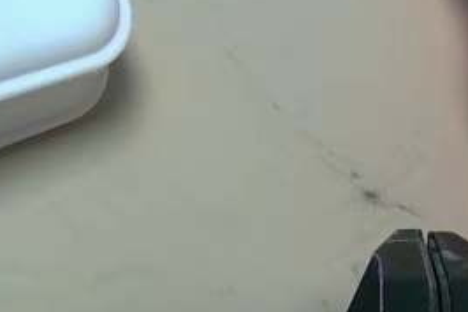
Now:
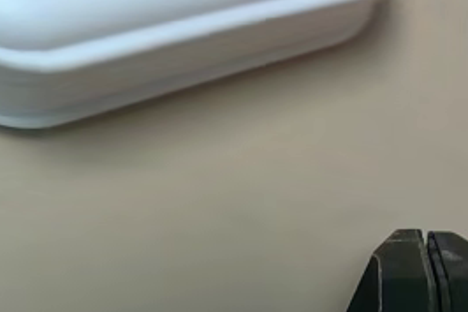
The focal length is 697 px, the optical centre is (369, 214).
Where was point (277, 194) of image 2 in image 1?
[26, 268]
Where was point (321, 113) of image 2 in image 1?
[67, 186]
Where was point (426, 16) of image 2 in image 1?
[173, 83]
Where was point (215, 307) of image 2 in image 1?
out of view
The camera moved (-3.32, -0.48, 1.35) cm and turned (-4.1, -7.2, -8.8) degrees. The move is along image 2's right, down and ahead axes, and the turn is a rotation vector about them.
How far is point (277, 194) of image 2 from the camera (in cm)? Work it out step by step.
In image 1: (26, 268)
Lens distortion: small
Without the rotation = (26, 268) rotated by (4.1, 7.2, 8.8) degrees = (129, 173)
Parallax in x = 129 − 277 = -148 px
Pixels from centre = 129 − 369 = -240 px
Depth = (focal length × move right − pixels from centre × move ahead) / parallax = (697 × (-3.32) − (-240) × 1.35) / (-148) = (-2314.04 − (-324)) / (-148) = -1990.04 / (-148) = 13.4 cm
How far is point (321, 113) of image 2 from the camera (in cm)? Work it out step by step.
In image 1: (67, 186)
Lens distortion: small
Without the rotation = (67, 186) rotated by (4.1, 7.2, 8.8) degrees = (175, 101)
Parallax in x = 175 − 321 = -146 px
Pixels from centre = 175 − 369 = -194 px
Depth = (focal length × move right − pixels from centre × move ahead) / parallax = (697 × (-3.32) − (-194) × 1.35) / (-146) = (-2314.04 − (-261.9)) / (-146) = -2052.14 / (-146) = 14.1 cm
